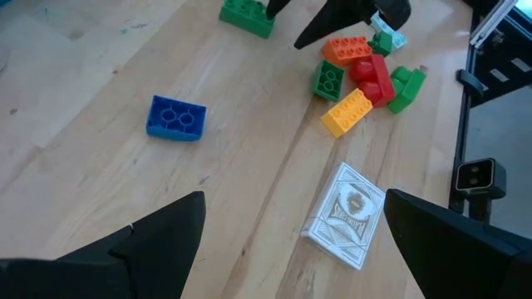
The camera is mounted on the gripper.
Is the small blue brick at (176, 116) at a distance of more than 0.08 m from the gripper's fingertips, in a straight line? Reply YES or NO. -> YES
Toward which side of the picture must the green brick at (327, 80) be pushed to come into line with the gripper? -> left
